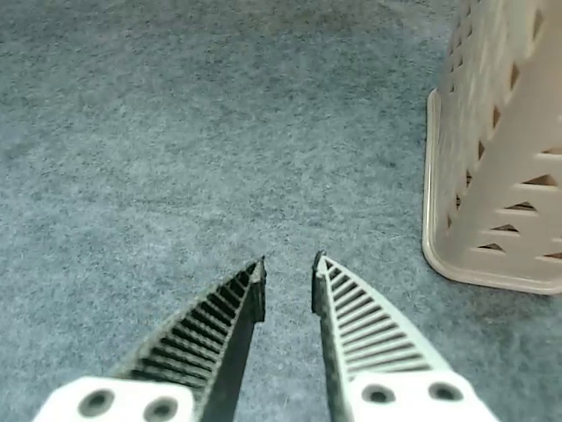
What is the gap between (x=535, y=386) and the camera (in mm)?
168

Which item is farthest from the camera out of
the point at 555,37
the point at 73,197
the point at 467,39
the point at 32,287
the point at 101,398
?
the point at 73,197

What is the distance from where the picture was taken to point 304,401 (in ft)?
0.567

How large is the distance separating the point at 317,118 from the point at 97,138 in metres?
0.153

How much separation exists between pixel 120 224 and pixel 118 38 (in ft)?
0.640

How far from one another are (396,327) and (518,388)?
0.113m

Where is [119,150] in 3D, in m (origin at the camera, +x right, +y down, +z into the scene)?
(-0.109, -0.041, 0.269)

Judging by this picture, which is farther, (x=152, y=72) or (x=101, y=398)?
(x=152, y=72)

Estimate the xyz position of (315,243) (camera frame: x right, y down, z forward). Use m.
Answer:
(0.019, 0.018, 0.215)

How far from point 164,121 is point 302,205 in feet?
0.402

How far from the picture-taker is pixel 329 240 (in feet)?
0.706

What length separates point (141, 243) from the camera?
22.6 cm

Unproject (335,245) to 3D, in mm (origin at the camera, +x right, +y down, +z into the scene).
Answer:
(29, 18, 213)

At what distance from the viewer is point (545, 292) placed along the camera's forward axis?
7.35 inches

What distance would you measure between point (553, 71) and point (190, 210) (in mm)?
186

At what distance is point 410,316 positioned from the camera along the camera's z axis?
7.44 inches

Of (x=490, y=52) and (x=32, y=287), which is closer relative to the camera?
(x=490, y=52)

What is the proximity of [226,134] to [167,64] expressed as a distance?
0.097m

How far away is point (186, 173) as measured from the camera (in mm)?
252

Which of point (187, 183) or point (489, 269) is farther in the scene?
point (187, 183)

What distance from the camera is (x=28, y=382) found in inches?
7.42

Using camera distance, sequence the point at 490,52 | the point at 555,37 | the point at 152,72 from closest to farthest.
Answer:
the point at 555,37 < the point at 490,52 < the point at 152,72

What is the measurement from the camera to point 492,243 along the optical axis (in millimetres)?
170
